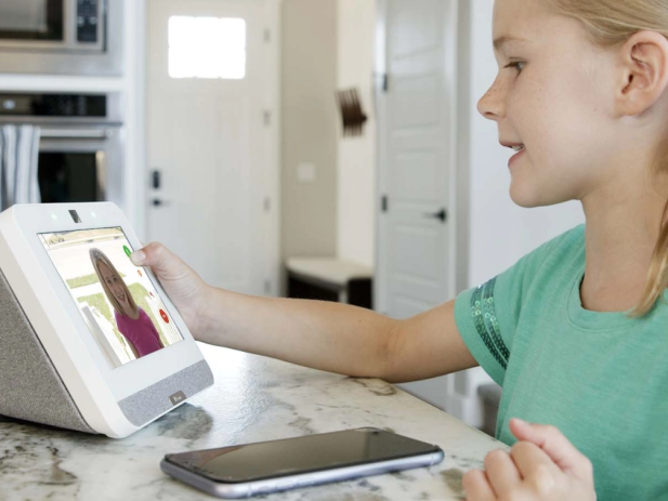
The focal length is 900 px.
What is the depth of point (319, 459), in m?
0.751
